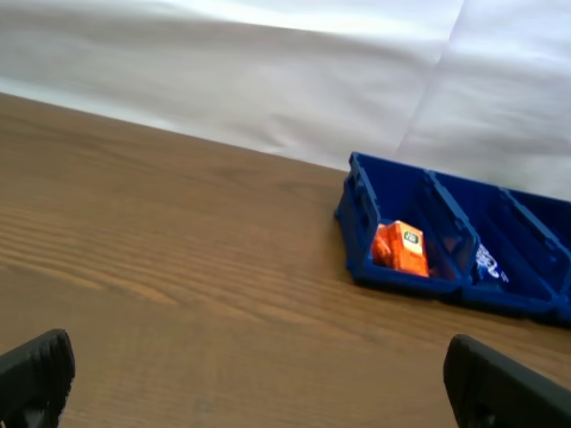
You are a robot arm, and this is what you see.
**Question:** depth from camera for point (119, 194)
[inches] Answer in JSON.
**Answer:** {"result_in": 16.6}

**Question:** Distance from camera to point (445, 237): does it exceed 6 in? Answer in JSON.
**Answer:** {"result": true}

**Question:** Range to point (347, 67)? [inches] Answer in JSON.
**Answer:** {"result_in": 21.3}

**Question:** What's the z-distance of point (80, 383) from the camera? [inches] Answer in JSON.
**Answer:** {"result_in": 9.4}

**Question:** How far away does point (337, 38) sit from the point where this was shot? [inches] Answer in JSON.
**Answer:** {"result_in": 20.6}

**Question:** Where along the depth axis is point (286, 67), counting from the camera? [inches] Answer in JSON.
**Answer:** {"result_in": 21.4}

